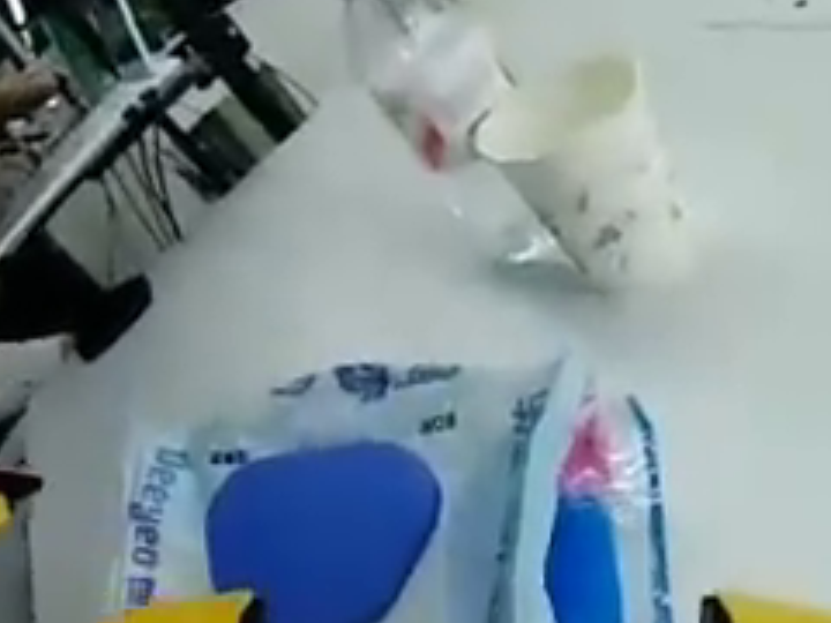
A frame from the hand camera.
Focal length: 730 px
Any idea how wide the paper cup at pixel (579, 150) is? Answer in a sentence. The real-world width of the paper cup at pixel (579, 150) is close to 5.5 centimeters.
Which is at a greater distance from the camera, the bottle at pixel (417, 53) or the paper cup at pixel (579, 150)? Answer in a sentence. Depth comparison of the bottle at pixel (417, 53) and the paper cup at pixel (579, 150): the farther is the bottle.
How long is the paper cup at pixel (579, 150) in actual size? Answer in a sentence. The longest side of the paper cup at pixel (579, 150) is approximately 8.9 centimeters.
